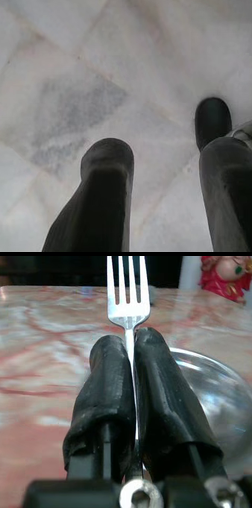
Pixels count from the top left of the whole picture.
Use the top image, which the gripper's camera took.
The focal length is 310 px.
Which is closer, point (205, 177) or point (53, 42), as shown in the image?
point (205, 177)

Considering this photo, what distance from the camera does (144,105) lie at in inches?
22.97

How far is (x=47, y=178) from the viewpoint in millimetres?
639

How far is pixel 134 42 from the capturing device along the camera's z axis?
22.56 inches

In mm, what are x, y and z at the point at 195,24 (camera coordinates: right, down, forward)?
(126, -184, 548)

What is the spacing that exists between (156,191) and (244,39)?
0.33 metres

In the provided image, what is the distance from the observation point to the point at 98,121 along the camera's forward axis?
23.80 inches

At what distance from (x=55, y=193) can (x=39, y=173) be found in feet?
0.17

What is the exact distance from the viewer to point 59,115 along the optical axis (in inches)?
24.34

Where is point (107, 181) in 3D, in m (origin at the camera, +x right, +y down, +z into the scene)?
(-0.005, 0.014, 0.074)

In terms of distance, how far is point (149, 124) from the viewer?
1.923 feet

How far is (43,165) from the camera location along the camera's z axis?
2.092ft

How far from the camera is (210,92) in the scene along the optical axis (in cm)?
55.8

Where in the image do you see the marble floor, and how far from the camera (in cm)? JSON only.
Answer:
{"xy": [16, 71], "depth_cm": 62.4}

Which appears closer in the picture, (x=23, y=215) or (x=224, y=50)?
(x=224, y=50)

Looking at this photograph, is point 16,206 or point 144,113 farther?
point 16,206

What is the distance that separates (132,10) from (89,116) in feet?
0.71

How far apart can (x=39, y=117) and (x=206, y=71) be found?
1.119 feet
